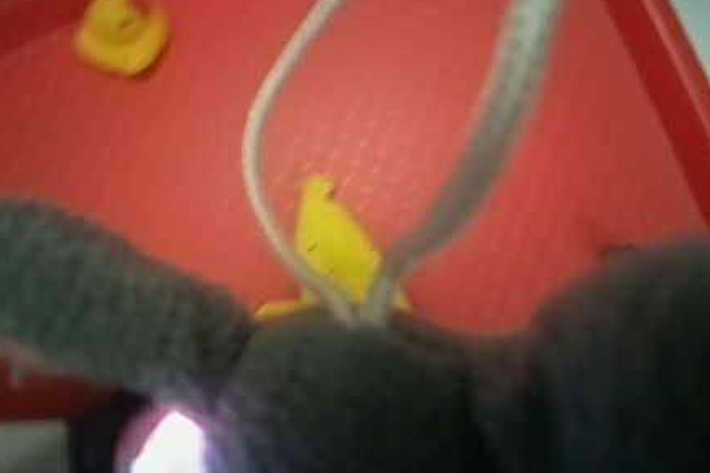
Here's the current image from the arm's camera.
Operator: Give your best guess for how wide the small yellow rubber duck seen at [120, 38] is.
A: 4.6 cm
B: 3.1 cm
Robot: B
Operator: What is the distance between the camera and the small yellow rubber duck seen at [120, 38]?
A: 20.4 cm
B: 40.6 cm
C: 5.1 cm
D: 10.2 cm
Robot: A
